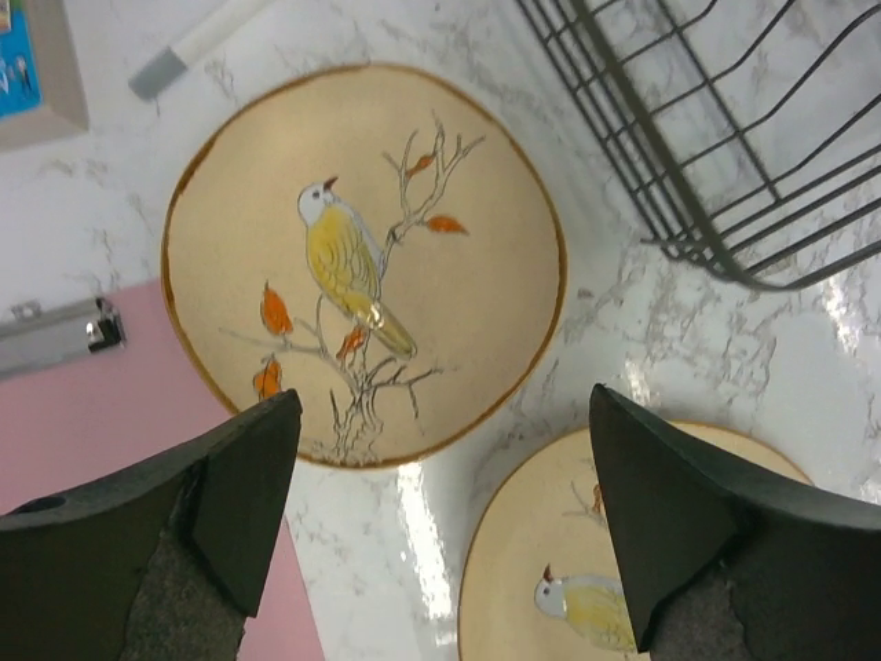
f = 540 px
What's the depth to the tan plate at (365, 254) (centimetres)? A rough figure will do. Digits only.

28

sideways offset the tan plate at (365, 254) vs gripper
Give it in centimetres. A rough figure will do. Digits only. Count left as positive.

4

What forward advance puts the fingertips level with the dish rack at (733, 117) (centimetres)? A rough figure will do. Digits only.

19

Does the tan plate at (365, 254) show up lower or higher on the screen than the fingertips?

higher

